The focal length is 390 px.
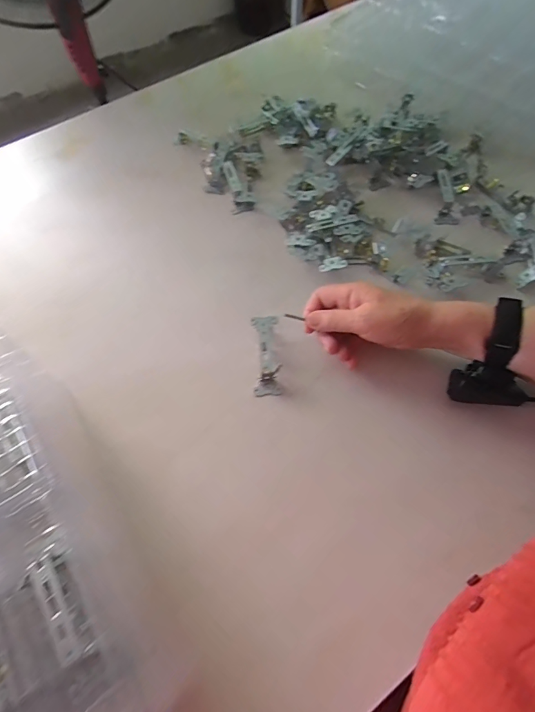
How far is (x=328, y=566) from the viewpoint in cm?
41.6

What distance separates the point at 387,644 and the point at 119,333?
456 mm

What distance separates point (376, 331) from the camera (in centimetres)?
41.3

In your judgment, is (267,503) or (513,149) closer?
(267,503)

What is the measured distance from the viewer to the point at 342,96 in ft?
2.244

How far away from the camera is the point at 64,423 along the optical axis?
0.443 metres

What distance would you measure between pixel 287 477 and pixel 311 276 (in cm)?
25.2

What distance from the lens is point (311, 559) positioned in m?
0.420

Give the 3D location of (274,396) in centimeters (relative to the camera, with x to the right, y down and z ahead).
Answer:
(0.9, 4.6, 45.2)

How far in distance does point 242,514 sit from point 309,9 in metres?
2.545

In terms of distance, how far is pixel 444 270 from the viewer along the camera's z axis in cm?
51.2

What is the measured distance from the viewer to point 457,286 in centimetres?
48.3

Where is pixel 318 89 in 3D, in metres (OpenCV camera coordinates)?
(0.091, -0.472, 0.696)

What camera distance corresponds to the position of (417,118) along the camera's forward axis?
2.113 feet

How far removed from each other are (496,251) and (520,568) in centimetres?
43.5

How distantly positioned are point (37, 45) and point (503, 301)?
87.66 inches

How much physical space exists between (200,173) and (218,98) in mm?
231

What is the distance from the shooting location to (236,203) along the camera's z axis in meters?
0.586

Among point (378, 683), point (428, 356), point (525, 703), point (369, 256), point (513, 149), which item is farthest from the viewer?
point (513, 149)

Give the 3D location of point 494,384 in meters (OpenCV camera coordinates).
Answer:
(0.235, 0.029, 0.408)

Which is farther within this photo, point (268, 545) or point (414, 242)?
point (414, 242)

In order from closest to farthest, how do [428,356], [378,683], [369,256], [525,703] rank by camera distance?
[525,703] → [378,683] → [428,356] → [369,256]
